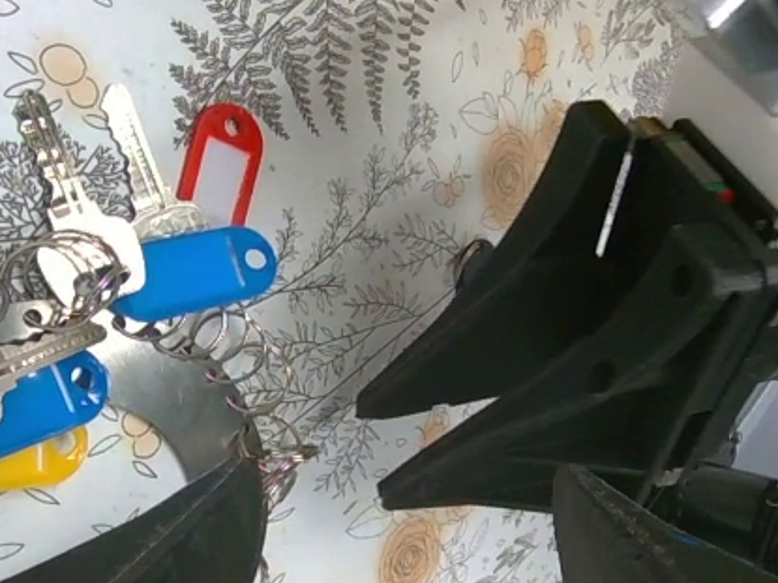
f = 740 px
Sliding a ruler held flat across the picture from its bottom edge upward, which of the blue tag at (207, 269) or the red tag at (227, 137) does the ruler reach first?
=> The blue tag.
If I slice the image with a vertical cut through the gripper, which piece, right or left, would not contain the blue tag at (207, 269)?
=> Right.
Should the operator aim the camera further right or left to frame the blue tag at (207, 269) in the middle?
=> Left.
